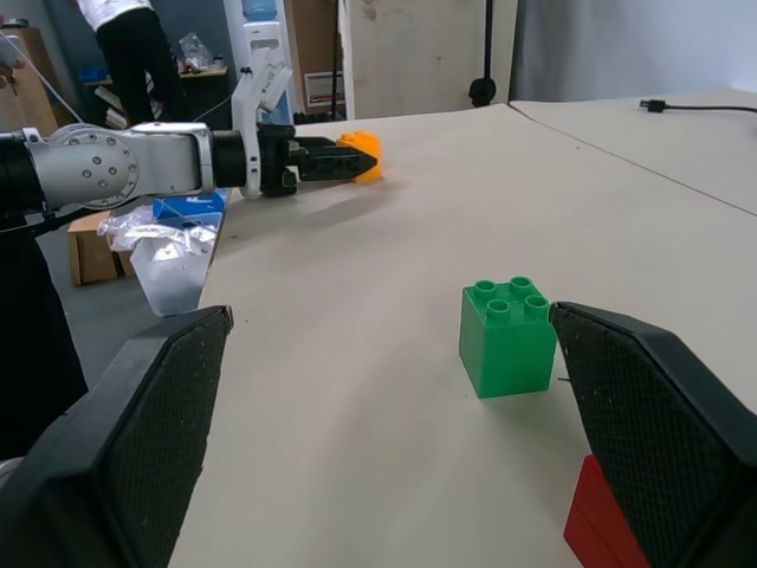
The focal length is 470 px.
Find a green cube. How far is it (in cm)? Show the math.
Location: (509, 337)
Endpoints: (501, 284), (513, 392)
Size in pixels = √((513 - 501)² + (392 - 284)²) = 109 px
Physical size ≈ 4.7 cm
Depth = focal length × physical size / size in pixels = 470 × 4.7 / 109 = 20.3 cm
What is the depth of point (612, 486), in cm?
7.9
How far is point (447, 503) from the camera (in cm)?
16.2
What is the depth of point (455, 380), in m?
0.215
